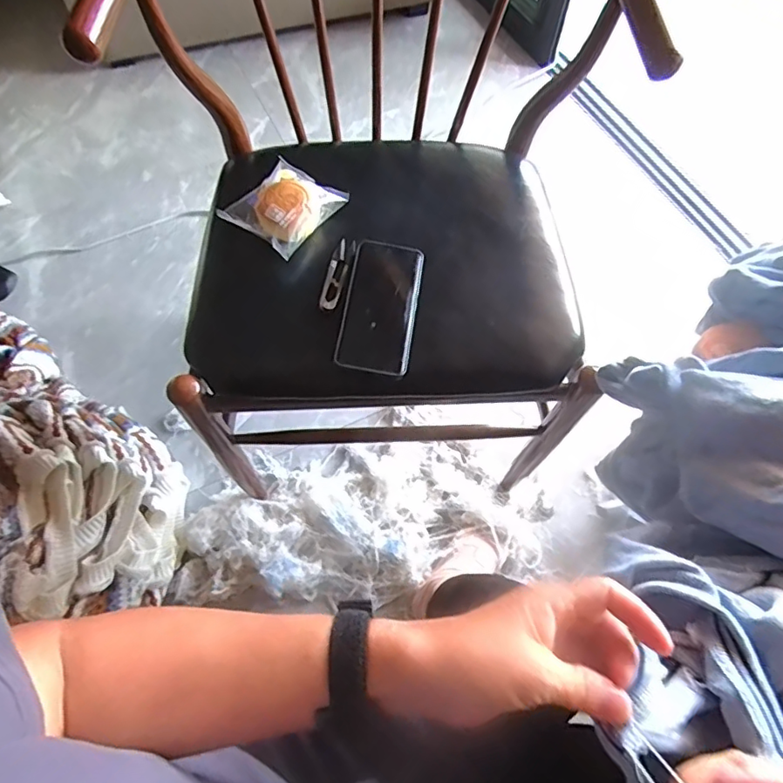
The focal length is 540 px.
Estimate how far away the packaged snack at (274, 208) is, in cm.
63.0
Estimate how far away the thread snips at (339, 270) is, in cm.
62.0
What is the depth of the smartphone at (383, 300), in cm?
59.6
